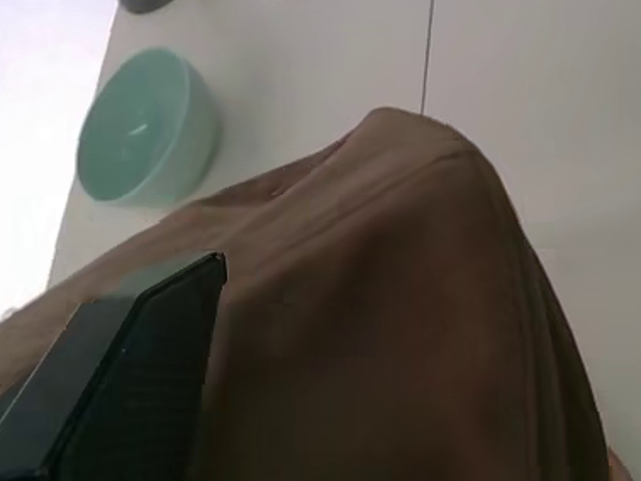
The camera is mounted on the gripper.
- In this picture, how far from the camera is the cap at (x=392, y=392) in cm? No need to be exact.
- ~10 cm
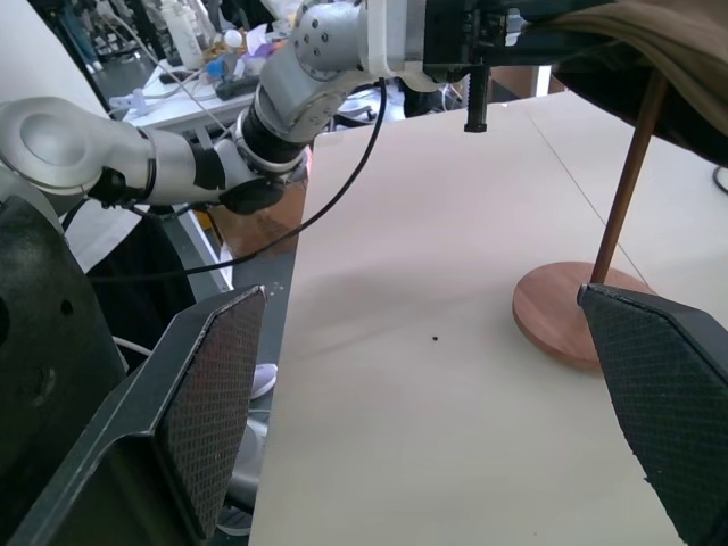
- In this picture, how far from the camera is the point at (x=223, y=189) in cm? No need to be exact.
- ~43 cm
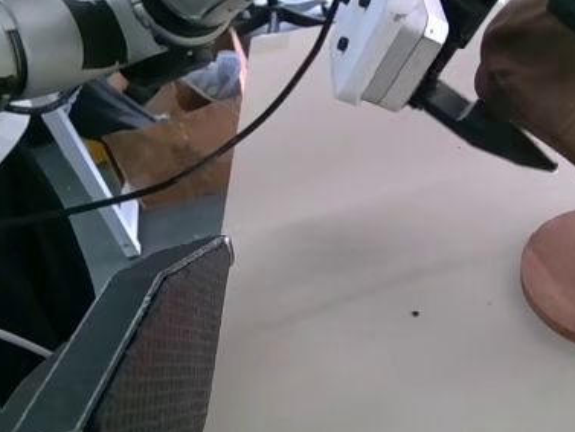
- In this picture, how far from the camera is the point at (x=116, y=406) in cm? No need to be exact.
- ~6 cm
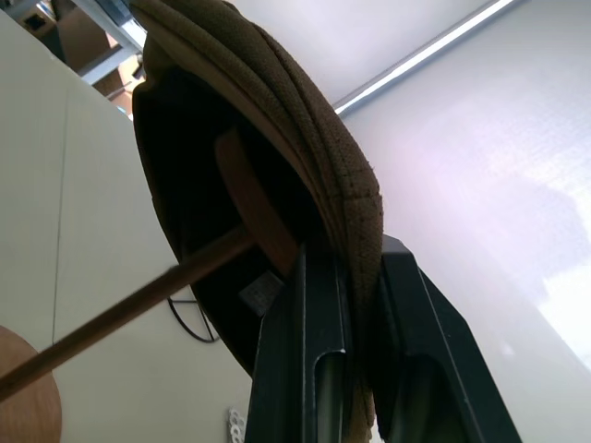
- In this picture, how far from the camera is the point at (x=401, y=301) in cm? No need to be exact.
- ~6 cm
